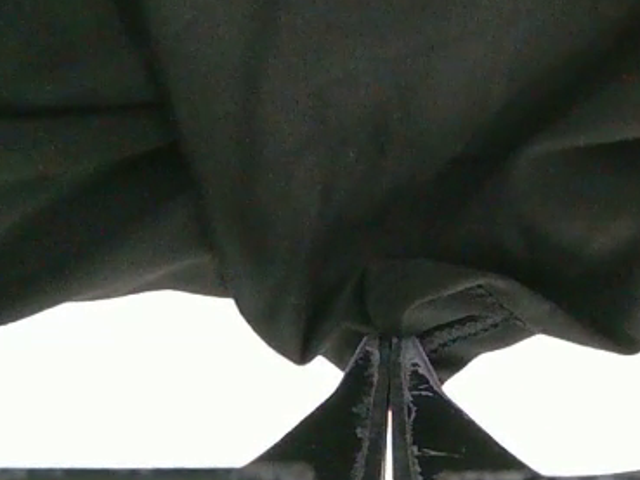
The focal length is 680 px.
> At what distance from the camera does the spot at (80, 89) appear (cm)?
11.8
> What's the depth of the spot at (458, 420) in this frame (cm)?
9.3
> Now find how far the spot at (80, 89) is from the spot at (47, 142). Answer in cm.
1.1
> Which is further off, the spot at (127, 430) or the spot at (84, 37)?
spot at (127, 430)
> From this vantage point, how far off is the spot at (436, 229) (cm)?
15.2
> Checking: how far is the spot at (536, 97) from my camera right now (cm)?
14.7
